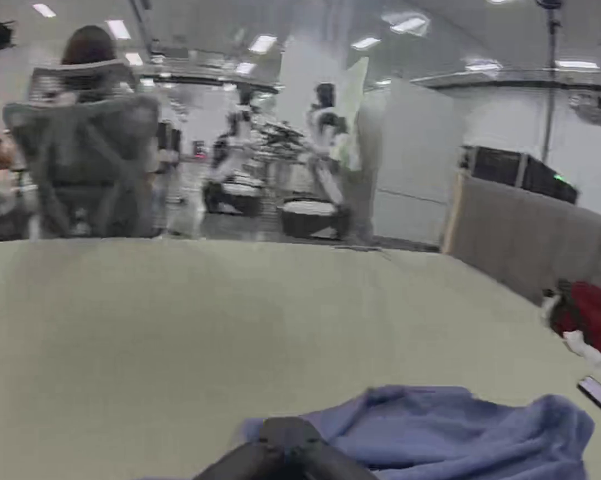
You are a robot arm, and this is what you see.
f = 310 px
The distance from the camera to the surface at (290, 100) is 219.1in.
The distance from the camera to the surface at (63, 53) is 25.6in.
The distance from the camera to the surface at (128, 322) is 17.5in.
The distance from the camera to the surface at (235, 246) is 36.1in.
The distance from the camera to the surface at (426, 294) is 30.8in.
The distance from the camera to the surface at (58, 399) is 10.2in.
